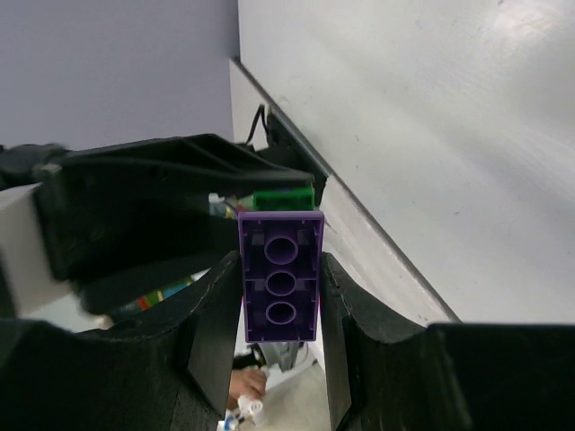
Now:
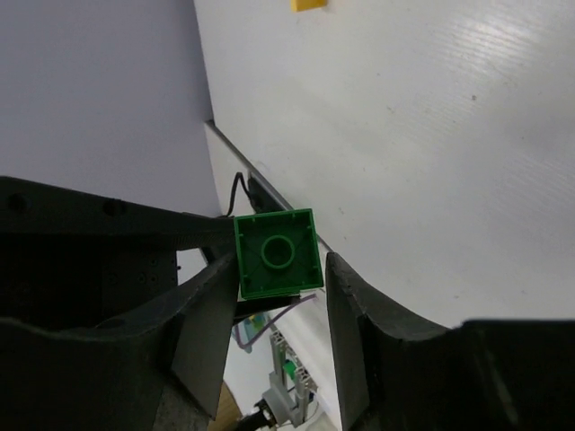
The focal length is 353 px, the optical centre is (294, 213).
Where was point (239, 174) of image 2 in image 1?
[261, 107]
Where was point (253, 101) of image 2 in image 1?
[283, 32]
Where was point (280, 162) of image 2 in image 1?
[302, 95]
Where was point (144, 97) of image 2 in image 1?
[175, 24]
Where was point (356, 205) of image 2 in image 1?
[371, 130]
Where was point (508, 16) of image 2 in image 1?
out of view
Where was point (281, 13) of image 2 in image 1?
out of view
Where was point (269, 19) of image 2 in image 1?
out of view
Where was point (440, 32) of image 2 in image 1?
out of view
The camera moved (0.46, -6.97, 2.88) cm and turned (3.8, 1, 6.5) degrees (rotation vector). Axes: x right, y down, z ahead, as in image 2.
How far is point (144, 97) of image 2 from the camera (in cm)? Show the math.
Same point in image 1: (175, 24)
Lens distortion: small
Corrected for the turn = (175, 24) rotated by (-3.8, -1, -6.5) degrees = (153, 66)
Shift in y = 66 − 97 = -31 px
Pixels from centre = 66 − 213 = -147 px
Depth = (focal length × move down − pixels from centre × move ahead) / shift = (353 × (-6.97) − (-147) × 2.88) / (-31) = (-2460.41 − (-423.36)) / (-31) = -2037.05 / (-31) = 65.7 cm
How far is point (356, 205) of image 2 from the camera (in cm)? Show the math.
Same point in image 1: (371, 130)
Lens distortion: small
Corrected for the turn = (371, 130) rotated by (-3.8, -1, -6.5) degrees = (355, 147)
Shift in y = 147 − 205 = -58 px
Pixels from centre = 147 − 213 = -66 px
Depth = (focal length × move down − pixels from centre × move ahead) / shift = (353 × (-6.97) − (-66) × 2.88) / (-58) = (-2460.41 − (-190.08)) / (-58) = -2270.33 / (-58) = 39.1 cm
